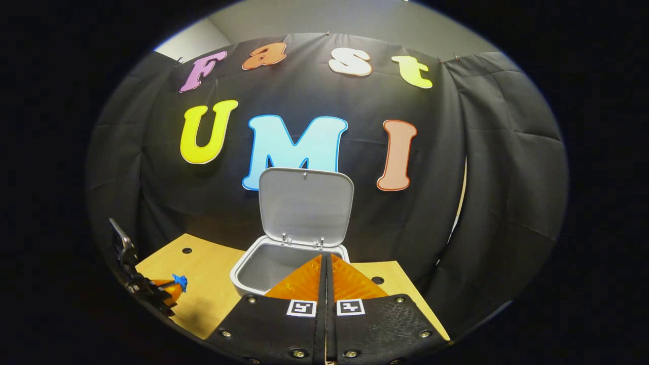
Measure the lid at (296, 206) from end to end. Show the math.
Actual span ~ 18.5 cm
Edge pixels: (259, 202), (350, 212)
Apparent span = sqrt((350 - 259)**2 + (212 - 202)**2) = 92 px
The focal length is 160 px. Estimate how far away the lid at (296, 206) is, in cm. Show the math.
Distance from the camera = focal length * actual span / apparent span = 160 * 18.5 / 92 = 32.2 cm
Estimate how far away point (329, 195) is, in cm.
30.5
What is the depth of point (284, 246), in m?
0.343
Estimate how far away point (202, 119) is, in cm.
47.7
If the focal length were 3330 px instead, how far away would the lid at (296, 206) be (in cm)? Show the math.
Distance from the camera = focal length * actual span / apparent span = 3330 * 18.5 / 92 = 669.6 cm
